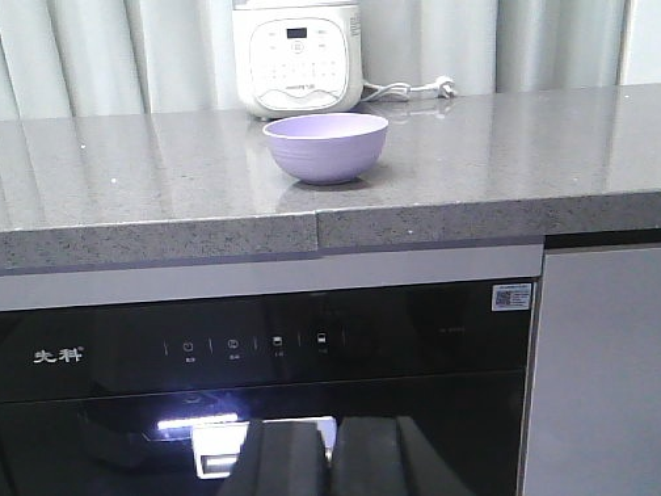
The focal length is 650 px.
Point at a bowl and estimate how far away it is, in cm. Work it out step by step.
Pixel: (324, 150)
Opposite edges: (270, 148), (380, 148)
Size in the image = 380 - 270 = 110 px
True size ≈ 11.4 cm
Distance from the camera = focal length × true size / size in the image = 650 × 11.4 / 110 = 67.4 cm
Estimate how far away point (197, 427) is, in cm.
73.4
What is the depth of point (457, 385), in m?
0.717
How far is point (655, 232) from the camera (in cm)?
65.9
